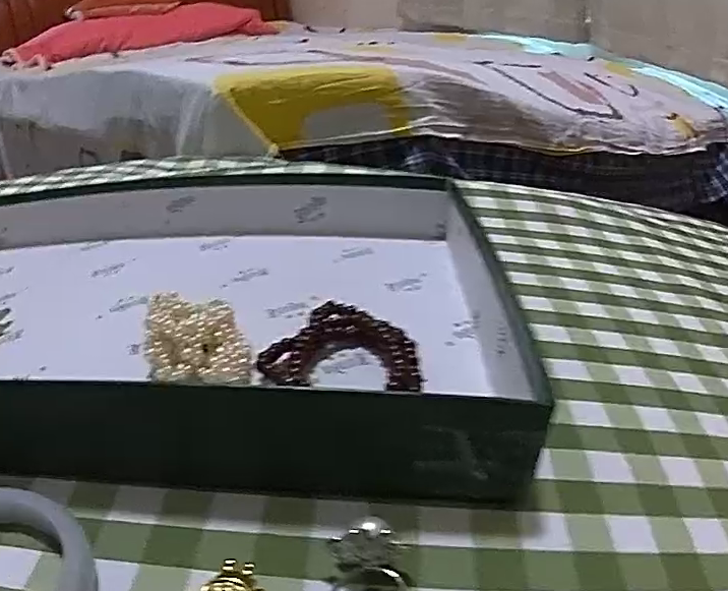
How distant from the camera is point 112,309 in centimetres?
27.0

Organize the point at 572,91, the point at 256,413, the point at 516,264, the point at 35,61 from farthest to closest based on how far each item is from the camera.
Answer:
the point at 35,61
the point at 572,91
the point at 516,264
the point at 256,413

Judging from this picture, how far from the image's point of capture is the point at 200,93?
590 millimetres

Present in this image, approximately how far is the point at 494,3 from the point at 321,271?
1.890 meters

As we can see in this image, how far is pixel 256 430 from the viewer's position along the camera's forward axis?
15.9cm

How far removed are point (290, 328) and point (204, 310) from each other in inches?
1.45

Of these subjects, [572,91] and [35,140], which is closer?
[572,91]

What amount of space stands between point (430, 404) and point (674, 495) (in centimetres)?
9.6

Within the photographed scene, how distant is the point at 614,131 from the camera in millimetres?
994

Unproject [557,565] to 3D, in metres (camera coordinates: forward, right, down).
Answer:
(0.151, 0.055, 0.068)

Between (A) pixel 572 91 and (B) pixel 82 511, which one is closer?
(B) pixel 82 511

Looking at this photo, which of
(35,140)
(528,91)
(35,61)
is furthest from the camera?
(35,61)

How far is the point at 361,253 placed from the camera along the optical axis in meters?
0.329

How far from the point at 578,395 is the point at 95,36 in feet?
7.141

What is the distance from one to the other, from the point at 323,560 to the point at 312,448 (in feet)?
0.099

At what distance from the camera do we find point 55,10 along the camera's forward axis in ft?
7.171

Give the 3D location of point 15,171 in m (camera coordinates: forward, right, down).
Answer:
(1.436, -0.871, -0.372)

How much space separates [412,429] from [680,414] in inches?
5.14

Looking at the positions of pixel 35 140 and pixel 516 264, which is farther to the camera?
pixel 35 140

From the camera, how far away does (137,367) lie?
0.224 meters

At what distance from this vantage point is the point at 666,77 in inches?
59.92

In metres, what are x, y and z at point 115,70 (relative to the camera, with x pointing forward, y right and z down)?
(0.778, -0.316, -0.327)

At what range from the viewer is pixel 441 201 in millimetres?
347
